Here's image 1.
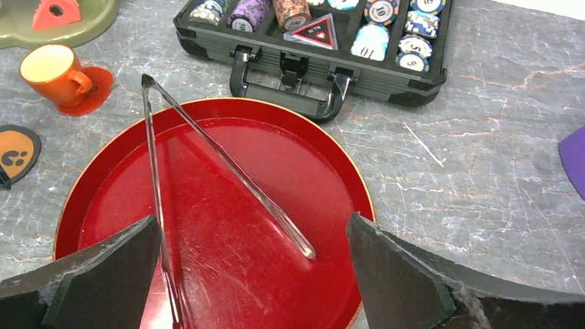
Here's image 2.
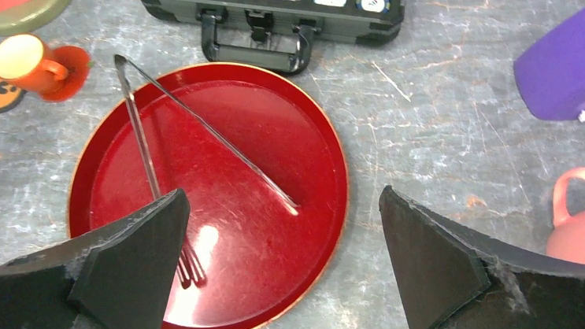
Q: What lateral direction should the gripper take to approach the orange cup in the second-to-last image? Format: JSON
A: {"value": "left"}
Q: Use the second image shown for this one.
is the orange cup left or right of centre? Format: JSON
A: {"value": "left"}
